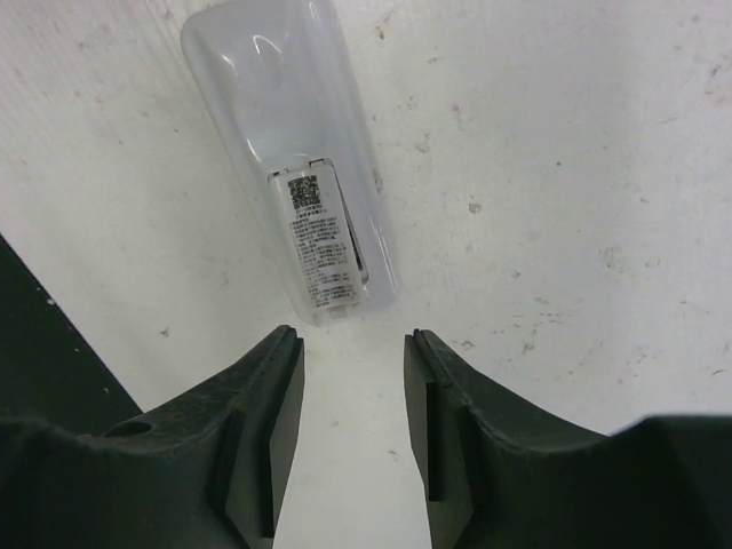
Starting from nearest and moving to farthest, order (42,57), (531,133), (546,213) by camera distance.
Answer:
(42,57) → (531,133) → (546,213)

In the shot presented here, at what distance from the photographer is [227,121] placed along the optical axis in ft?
0.560

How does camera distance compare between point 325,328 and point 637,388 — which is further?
point 637,388

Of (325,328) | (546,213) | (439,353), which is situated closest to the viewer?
(439,353)

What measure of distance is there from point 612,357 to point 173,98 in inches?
9.90

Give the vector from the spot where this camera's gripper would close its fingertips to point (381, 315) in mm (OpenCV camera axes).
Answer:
(12, 2, 95)

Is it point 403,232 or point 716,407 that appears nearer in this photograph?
point 403,232

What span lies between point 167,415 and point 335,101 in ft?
0.463

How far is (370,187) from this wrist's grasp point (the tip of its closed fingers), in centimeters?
8.0

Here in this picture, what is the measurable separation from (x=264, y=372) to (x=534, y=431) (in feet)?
0.180

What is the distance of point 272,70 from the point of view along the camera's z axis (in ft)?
0.524

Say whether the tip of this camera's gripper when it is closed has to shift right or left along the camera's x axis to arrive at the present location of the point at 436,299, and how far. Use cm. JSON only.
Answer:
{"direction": "right", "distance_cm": 3.8}

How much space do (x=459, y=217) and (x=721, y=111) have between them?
11.4 cm

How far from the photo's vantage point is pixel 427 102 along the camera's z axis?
19.1 centimetres

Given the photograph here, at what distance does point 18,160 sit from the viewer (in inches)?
7.45

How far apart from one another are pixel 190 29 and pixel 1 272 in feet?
0.463

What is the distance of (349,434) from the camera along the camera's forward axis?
0.945 ft

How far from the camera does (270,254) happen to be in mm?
221

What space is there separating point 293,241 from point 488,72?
0.320 ft

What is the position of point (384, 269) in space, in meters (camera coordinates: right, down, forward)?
(0.009, -0.002, 0.230)

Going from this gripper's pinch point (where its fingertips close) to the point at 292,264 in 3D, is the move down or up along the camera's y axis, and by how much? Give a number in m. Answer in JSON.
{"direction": "up", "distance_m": 0.022}

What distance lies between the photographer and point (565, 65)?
0.188 metres

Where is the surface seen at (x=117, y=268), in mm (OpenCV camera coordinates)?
(-110, -3, 218)

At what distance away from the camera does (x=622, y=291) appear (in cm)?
24.8

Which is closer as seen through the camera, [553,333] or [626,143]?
[626,143]

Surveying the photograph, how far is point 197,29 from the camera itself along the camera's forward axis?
6.16 inches

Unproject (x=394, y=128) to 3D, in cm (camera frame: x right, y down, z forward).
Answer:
(1.1, -5.7, 19.5)
